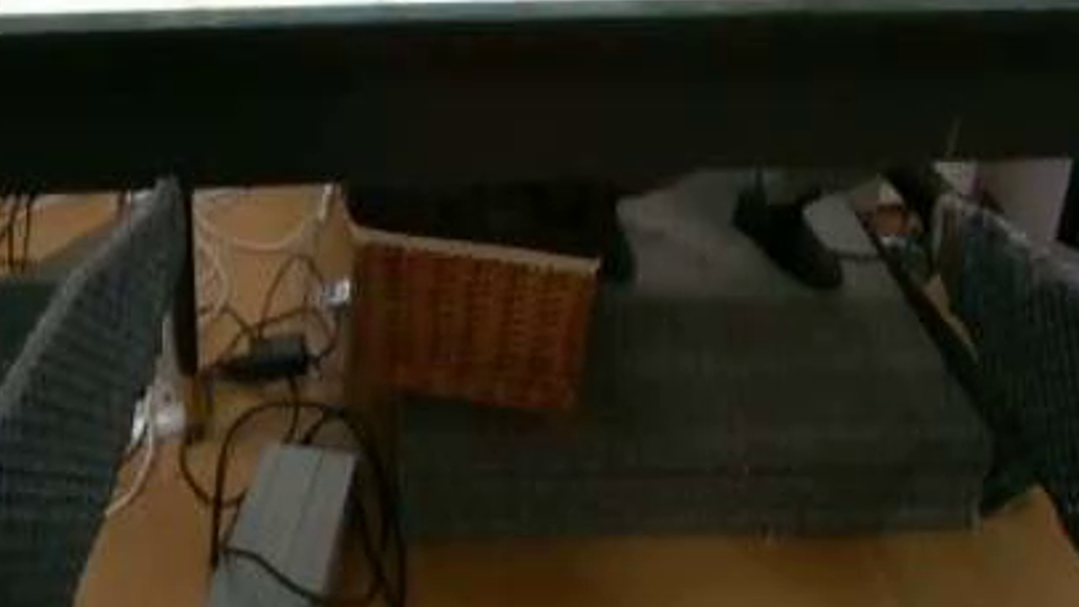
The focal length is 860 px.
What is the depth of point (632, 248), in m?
1.381
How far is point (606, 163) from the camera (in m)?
0.245
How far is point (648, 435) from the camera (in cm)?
109.4
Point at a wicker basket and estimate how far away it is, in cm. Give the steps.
Position in the image: (456, 320)
Opposite edges: (352, 309), (587, 341)
Span in the image = sqrt((587 - 352)^2 + (341 - 309)^2) = 237 px
Real span: about 29.3 cm
Depth = focal length * real span / span in the image = 860 * 29.3 / 237 = 106.3 cm
